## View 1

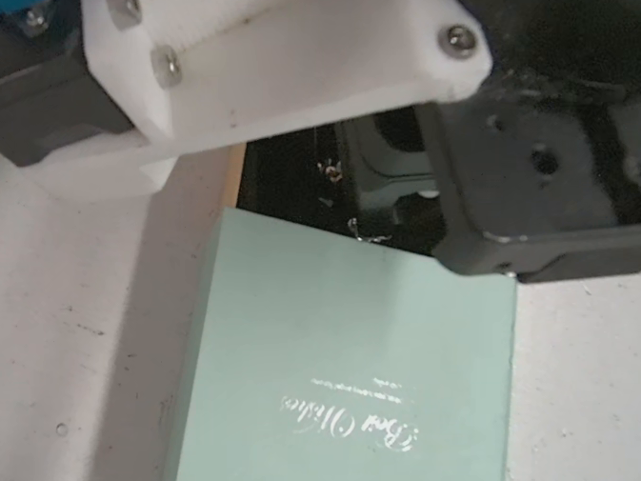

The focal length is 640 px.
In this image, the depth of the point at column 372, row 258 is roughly 19 centimeters.
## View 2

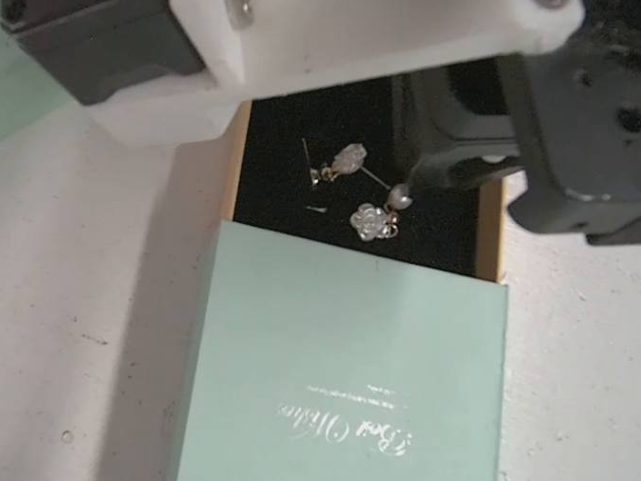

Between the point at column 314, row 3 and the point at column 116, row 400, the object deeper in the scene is the point at column 116, row 400.
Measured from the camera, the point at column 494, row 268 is 23 centimeters away.
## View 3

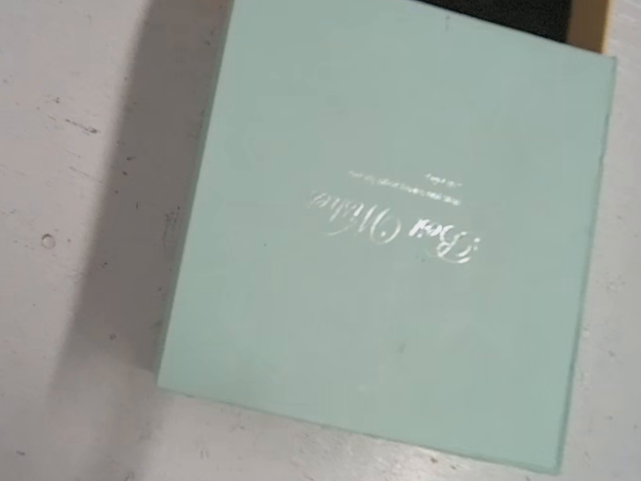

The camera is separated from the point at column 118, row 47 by 16 centimeters.
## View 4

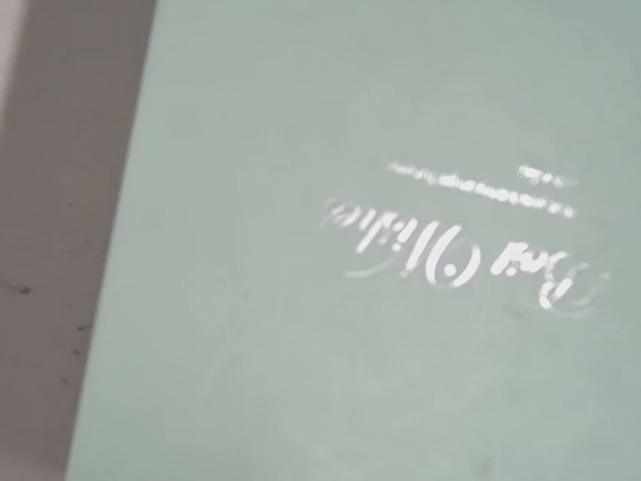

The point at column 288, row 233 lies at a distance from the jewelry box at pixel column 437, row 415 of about 3 centimeters.
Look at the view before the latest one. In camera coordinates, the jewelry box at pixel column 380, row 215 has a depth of 15 centimeters.
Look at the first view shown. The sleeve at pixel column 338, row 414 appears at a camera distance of 18 centimeters.
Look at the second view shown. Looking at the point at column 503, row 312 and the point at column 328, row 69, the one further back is the point at column 503, row 312.
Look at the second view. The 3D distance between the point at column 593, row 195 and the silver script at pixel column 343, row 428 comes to 10 centimeters.
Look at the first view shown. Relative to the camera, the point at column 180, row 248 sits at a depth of 20 centimeters.
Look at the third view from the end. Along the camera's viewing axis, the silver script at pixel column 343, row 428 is 19 centimeters out.
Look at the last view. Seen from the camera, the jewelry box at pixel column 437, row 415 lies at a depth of 9 centimeters.
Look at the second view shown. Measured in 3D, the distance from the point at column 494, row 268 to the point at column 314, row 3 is 14 centimeters.
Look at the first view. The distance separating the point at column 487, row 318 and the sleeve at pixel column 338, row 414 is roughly 5 centimeters.
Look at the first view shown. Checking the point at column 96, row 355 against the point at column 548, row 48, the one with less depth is the point at column 548, row 48.
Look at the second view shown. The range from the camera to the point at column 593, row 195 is 11 centimeters.
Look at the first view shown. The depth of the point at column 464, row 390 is 20 centimeters.
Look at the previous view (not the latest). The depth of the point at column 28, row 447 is 15 centimeters.
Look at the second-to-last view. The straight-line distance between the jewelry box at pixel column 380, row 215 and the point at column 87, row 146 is 7 centimeters.
